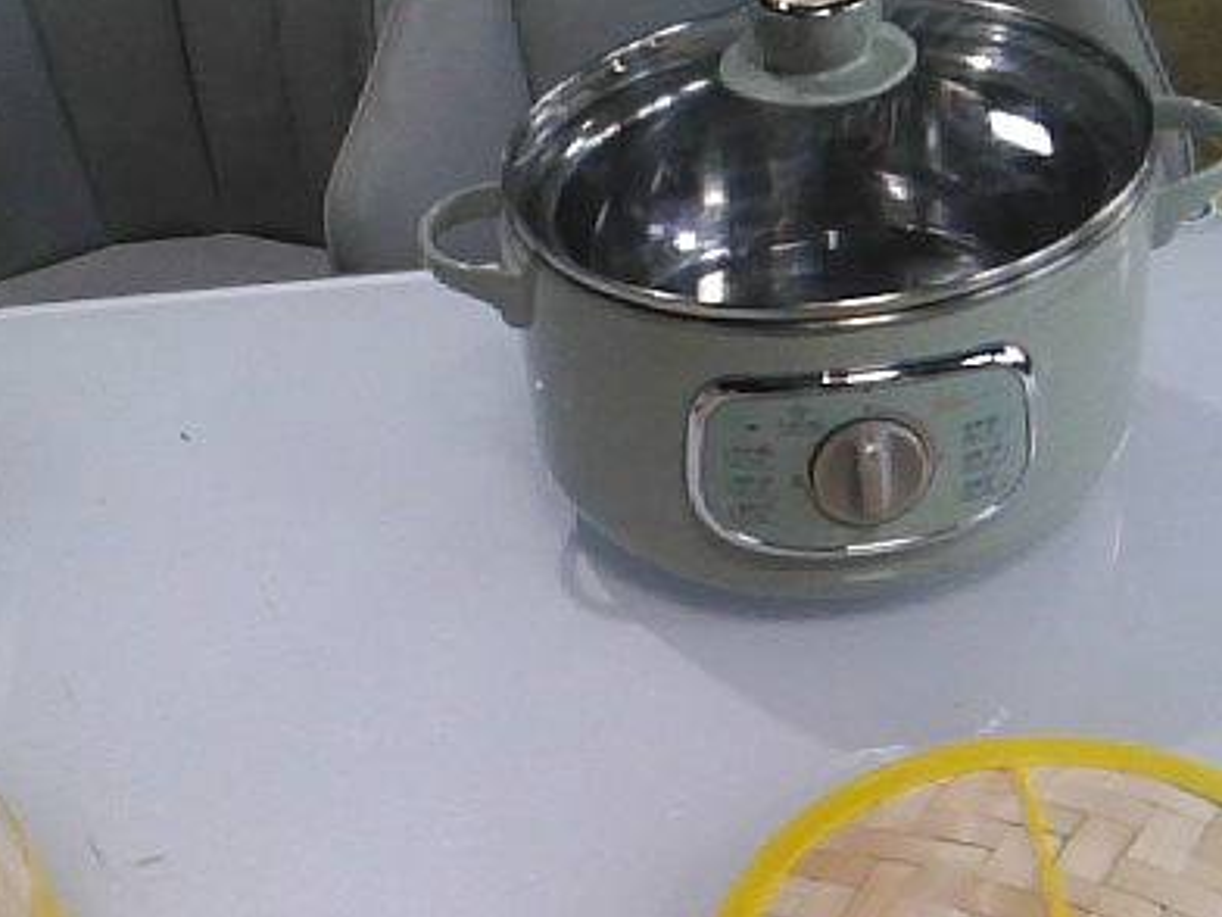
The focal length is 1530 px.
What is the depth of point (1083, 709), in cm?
55.5
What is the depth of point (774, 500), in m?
0.538
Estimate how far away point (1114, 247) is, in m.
0.525
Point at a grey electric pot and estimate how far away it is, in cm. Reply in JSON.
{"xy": [737, 416], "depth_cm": 51.9}
